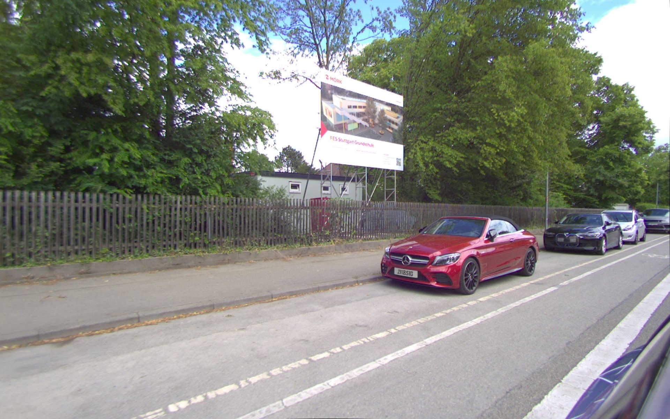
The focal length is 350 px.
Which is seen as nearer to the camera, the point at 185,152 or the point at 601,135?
the point at 185,152

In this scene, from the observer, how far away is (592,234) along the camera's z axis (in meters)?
12.2

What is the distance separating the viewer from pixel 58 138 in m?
6.61

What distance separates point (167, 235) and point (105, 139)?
2.12 m

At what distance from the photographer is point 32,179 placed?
20.1 feet

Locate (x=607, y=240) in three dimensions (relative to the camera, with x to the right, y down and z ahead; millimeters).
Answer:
(9701, 1166, 12141)

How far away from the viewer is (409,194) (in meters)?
18.9

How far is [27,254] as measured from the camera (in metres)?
5.88

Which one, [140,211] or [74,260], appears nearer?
[74,260]

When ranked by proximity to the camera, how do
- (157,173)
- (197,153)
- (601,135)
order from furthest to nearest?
(601,135), (197,153), (157,173)

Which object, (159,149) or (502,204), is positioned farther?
(502,204)

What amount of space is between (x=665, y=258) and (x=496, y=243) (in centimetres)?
807

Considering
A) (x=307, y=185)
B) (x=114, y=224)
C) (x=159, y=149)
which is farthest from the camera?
(x=307, y=185)

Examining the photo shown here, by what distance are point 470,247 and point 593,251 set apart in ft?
30.6

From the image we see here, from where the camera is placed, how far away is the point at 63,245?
683cm

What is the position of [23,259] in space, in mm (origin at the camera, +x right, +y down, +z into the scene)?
(-5210, 873, 5869)

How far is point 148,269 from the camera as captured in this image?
22.6 feet

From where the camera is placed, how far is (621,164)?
99.3ft

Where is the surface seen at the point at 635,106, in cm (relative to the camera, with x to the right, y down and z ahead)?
(2585, -805, 2930)

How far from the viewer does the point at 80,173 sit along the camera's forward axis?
23.0 feet

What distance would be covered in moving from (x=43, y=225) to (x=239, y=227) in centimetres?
363

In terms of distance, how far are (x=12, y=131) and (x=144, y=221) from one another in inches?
102

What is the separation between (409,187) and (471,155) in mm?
3673
